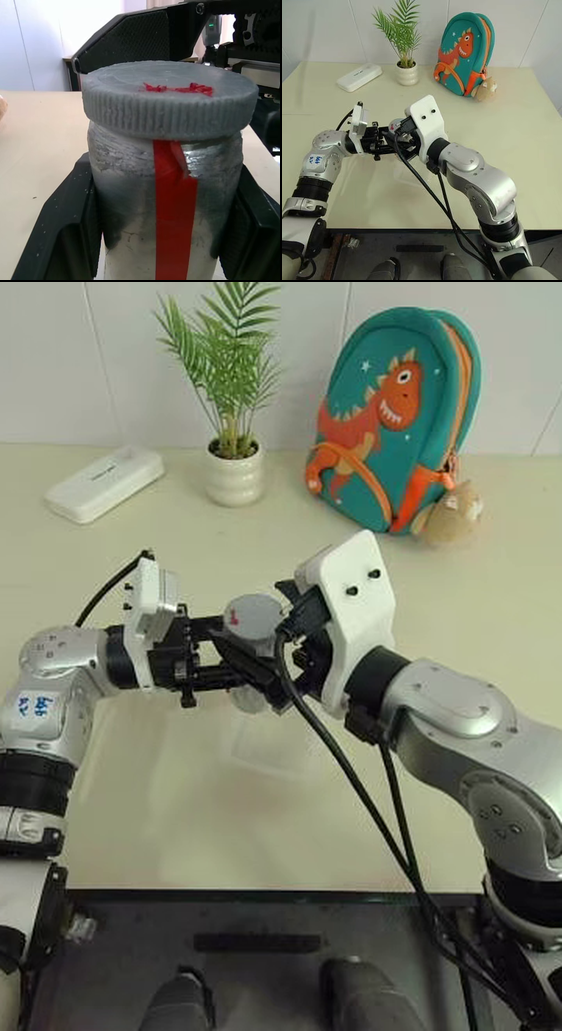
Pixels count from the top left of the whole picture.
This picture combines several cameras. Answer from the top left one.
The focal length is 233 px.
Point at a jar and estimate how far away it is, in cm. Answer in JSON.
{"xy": [167, 193], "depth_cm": 5.7}
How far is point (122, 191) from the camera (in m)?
0.060
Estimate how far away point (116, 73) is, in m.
0.070
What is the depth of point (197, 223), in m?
0.061
